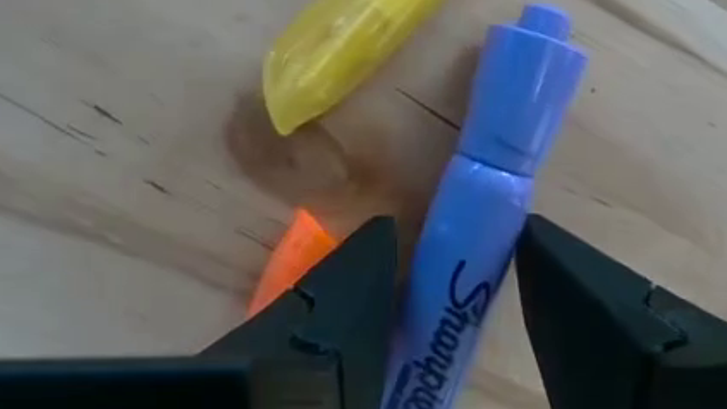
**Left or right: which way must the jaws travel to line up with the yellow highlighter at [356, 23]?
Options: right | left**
left

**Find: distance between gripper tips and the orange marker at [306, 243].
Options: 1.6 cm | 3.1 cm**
3.1 cm

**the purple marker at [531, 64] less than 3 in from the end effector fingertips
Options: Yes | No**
Yes

